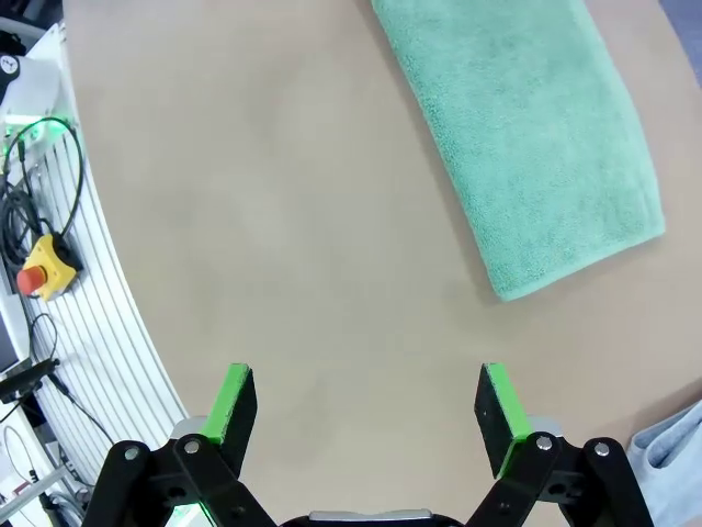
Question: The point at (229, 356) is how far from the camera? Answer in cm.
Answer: That's 35.0 centimeters.

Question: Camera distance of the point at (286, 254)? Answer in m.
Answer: 0.325 meters from the camera.

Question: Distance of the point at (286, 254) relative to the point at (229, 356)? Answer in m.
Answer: Around 0.112 meters.

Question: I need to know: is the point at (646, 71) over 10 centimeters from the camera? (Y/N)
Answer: Y

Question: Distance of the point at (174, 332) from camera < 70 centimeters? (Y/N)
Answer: Y

